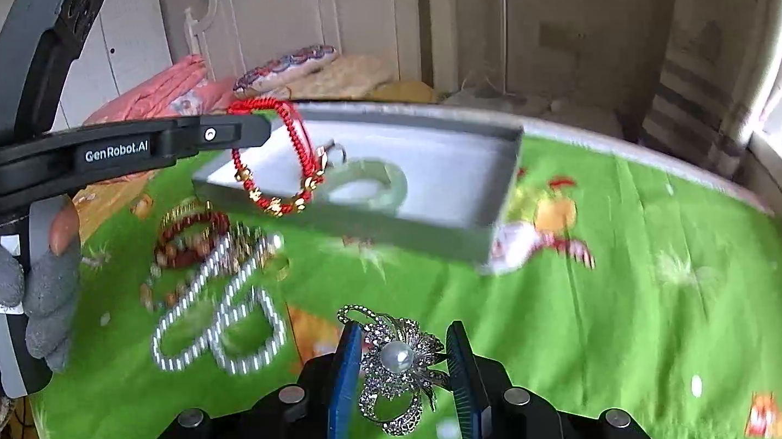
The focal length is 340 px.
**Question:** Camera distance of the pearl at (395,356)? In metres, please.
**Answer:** about 0.112 m

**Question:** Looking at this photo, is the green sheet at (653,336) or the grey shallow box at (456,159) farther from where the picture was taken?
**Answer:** the grey shallow box

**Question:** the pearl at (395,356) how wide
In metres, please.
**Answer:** about 0.012 m

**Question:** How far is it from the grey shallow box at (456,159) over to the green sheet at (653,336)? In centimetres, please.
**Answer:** about 23.3 cm

